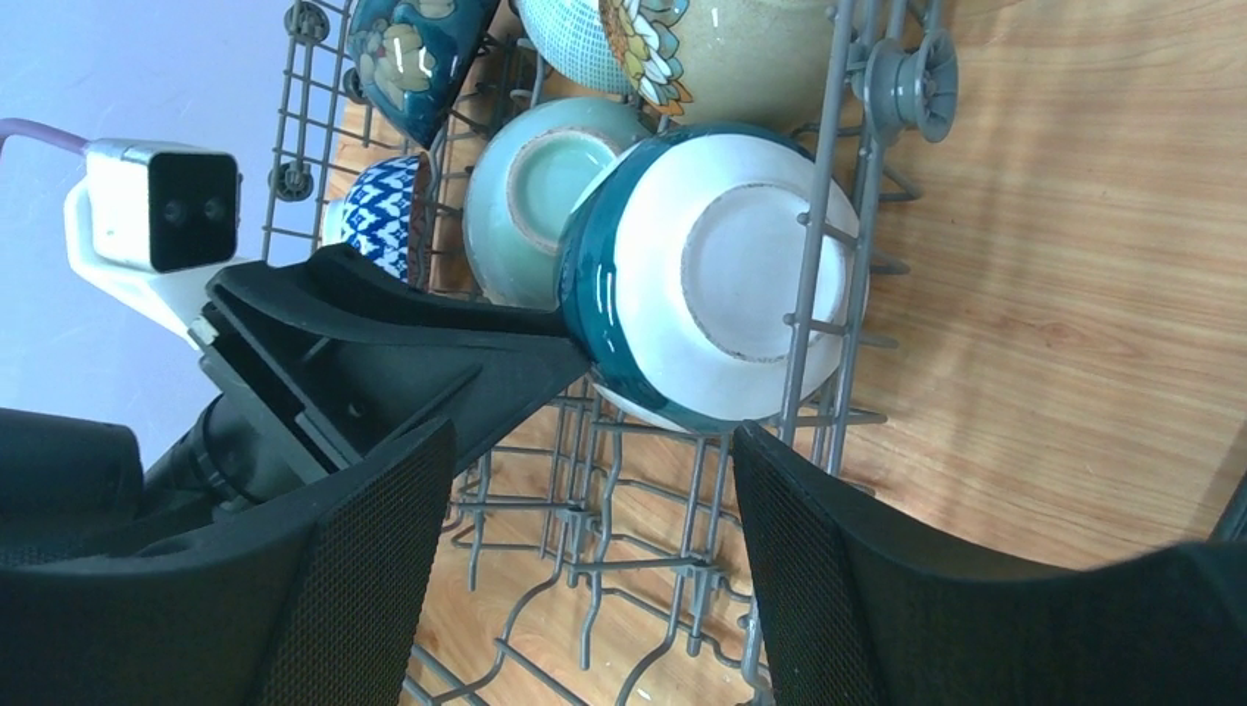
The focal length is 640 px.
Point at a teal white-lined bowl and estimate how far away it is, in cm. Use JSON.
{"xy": [685, 234], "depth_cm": 19.3}
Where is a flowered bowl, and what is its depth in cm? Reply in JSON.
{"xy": [413, 44], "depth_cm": 34.7}
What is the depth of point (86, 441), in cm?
21.7
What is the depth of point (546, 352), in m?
0.211
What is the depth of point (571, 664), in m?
0.358
